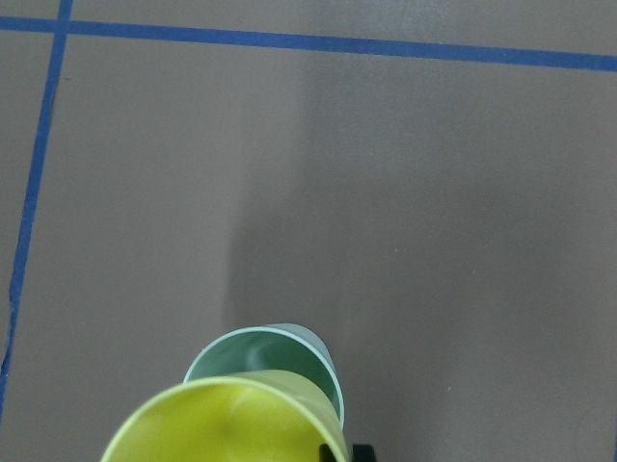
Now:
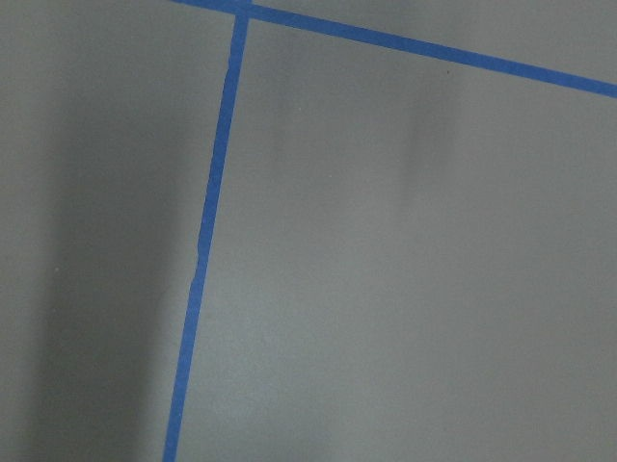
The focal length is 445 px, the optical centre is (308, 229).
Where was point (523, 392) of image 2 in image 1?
out of view
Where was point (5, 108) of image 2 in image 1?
[388, 202]
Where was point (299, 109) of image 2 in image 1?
out of view
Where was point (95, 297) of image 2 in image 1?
[497, 423]
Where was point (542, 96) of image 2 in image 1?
out of view
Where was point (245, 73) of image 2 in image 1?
out of view
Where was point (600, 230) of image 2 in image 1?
out of view
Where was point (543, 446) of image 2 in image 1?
out of view
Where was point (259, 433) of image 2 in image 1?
out of view
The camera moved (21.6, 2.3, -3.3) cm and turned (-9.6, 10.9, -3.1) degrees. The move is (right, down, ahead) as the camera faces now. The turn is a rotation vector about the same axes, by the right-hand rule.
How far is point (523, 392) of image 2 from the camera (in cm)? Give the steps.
Same point in image 1: out of view, so can't triangulate
Depth ≈ 37.2 cm
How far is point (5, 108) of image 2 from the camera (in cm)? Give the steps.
Same point in image 1: (388, 202)
Lens distortion: small
With the camera's turn undone = (388, 202) rotated by (9.6, -10.9, 3.1) degrees = (307, 129)
Shift in x = 307 - 5 = 302 px
Pixels from centre = 307 - 308 = -1 px
Depth = (focal length · move right - pixels from centre · move ahead) / shift = (445 · 21.6 - (-1) · (-3.3)) / 302 = (9612 - 3.3) / 302 = 9608.7 / 302 = 31.8 cm
